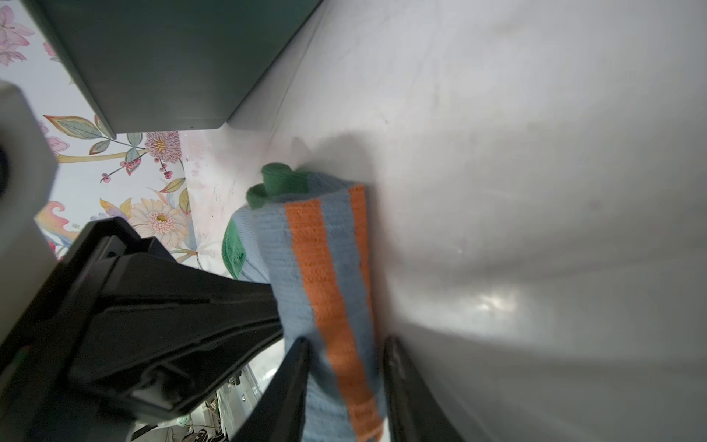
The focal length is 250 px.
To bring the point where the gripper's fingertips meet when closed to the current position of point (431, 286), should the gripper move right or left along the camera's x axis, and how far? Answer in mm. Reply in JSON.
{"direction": "right", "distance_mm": 29}

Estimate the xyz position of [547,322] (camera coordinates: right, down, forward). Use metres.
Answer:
(0.045, 0.023, 0.055)

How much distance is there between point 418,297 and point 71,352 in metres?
0.114

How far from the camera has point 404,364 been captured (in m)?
0.076

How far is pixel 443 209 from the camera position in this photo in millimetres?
69

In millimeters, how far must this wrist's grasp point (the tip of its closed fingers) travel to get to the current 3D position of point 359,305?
20

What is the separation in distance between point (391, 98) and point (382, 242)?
0.046m

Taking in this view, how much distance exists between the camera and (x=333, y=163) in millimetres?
105

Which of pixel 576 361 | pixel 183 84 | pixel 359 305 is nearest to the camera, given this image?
pixel 576 361

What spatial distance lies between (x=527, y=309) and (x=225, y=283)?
0.107 meters

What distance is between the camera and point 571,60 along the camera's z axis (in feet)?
0.145

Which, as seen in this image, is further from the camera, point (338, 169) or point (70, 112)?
point (70, 112)

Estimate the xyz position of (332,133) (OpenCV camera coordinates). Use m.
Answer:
(-0.005, -0.029, 0.102)

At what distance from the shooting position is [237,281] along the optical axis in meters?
0.109

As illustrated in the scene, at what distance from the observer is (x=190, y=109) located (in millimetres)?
170

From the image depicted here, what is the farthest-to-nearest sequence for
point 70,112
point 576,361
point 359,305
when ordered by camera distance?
point 70,112 > point 359,305 > point 576,361

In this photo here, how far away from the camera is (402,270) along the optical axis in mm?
87

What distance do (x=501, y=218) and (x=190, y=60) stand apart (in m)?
0.137

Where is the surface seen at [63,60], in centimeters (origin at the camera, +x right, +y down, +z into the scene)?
(-10.5, -5.2, 9.2)

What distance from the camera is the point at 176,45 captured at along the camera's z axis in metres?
0.099

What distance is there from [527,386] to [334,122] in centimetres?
9.6

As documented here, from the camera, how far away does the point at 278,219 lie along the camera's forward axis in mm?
80

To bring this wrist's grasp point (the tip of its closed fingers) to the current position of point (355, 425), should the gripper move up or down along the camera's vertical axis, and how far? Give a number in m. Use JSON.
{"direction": "down", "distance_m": 0.023}

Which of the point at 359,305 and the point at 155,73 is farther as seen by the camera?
the point at 155,73

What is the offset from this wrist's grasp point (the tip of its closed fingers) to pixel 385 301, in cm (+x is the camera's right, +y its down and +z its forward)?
(1.7, -1.7, 0.2)

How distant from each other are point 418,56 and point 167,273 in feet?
0.390

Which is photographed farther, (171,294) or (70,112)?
(70,112)
